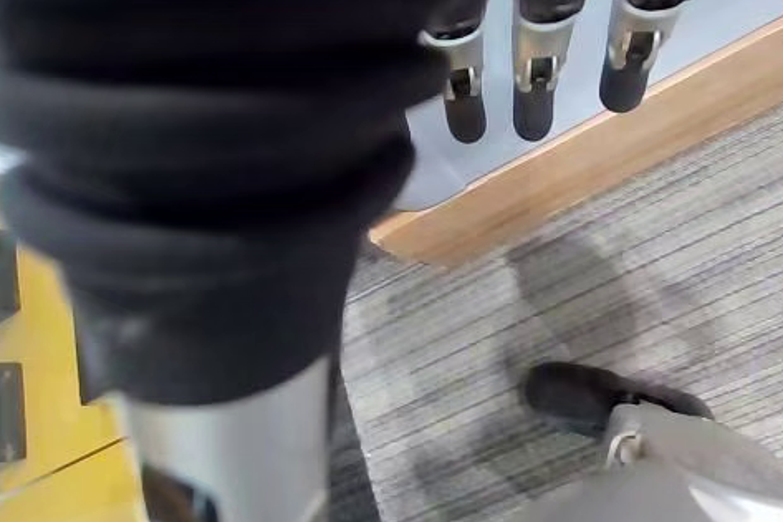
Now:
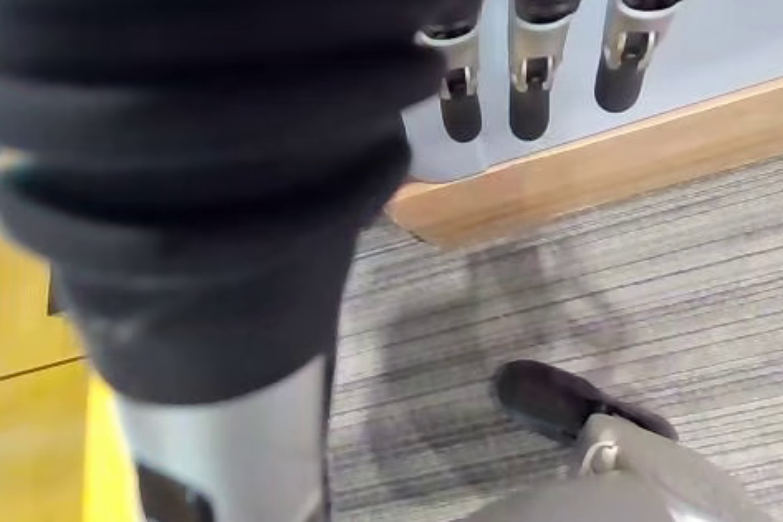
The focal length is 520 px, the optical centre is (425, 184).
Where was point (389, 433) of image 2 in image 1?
[431, 457]
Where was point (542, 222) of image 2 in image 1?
[539, 224]
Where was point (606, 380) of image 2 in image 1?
[630, 367]
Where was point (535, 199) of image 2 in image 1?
[524, 205]
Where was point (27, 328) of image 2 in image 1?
[67, 420]
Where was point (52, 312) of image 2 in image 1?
[86, 400]
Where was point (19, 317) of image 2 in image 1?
[58, 411]
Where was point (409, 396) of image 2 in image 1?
[443, 418]
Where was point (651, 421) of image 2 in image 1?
[679, 401]
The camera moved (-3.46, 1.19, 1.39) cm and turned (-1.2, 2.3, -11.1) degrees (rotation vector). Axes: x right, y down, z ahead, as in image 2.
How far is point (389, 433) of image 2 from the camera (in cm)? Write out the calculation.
Match in image 1: (431, 457)
Lens distortion: small
Without the rotation = (431, 457) rotated by (1.2, -2.3, 11.1) degrees = (359, 438)
Shift in x = 359 − 389 = -30 px
Pixels from centre = 359 − 425 = -66 px
Depth = (focal length × move right − pixels from centre × move ahead) ÷ shift = (520 × (-3.46) − (-66) × 1.39) ÷ (-30) = (-1799.2 − (-91.74)) ÷ (-30) = -1707.46 ÷ (-30) = 56.9 cm
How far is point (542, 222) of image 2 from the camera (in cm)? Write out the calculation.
Match in image 1: (539, 224)
Lens distortion: small
Without the rotation = (539, 224) rotated by (1.2, -2.3, 11.1) degrees = (509, 232)
Shift in x = 509 − 542 = -33 px
Pixels from centre = 509 − 425 = 84 px
Depth = (focal length × move right − pixels from centre × move ahead) ÷ shift = (520 × (-3.46) − 84 × 1.39) ÷ (-33) = (-1799.2 − 116.76) ÷ (-33) = -1915.96 ÷ (-33) = 58.1 cm
